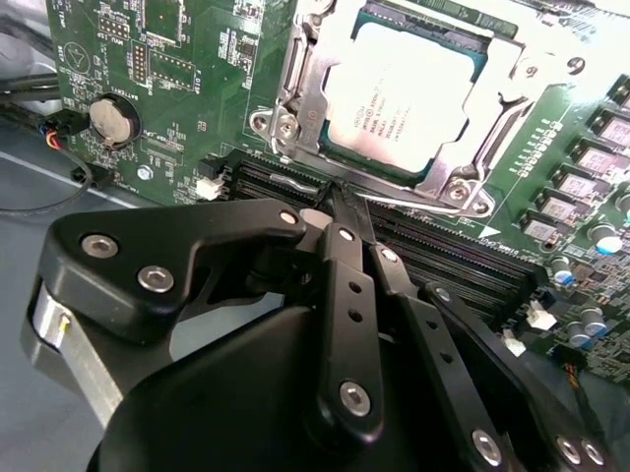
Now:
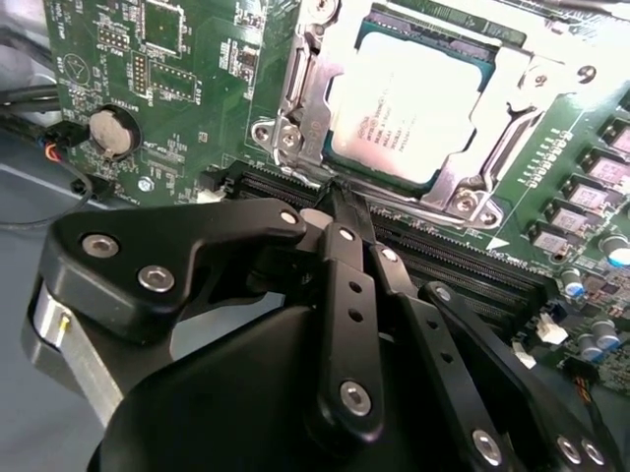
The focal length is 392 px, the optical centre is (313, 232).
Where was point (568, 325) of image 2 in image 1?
[557, 312]
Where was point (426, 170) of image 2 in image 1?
[420, 159]
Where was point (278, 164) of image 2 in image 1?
[275, 153]
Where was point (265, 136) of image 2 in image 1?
[263, 125]
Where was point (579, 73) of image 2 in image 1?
[568, 64]
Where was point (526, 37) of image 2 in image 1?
[517, 29]
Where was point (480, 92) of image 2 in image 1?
[473, 83]
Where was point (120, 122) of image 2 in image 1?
[120, 111]
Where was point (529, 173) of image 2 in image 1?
[520, 163]
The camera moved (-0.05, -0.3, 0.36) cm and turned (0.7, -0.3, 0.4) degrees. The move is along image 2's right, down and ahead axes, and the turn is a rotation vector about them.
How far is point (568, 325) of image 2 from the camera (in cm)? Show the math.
Match in image 1: (557, 312)
Lens distortion: small
Without the rotation = (557, 312) rotated by (-0.7, 0.3, -0.4) degrees = (561, 316)
Disparity in y = 316 − 325 = -9 px, too small to triangulate
Depth ≈ 15.0 cm
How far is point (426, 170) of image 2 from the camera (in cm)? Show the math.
Match in image 1: (420, 159)
Lens distortion: small
Without the rotation = (420, 159) rotated by (-0.7, 0.3, -0.4) degrees = (421, 163)
Disparity in y = 163 − 170 = -7 px, too small to triangulate
Depth ≈ 14.1 cm
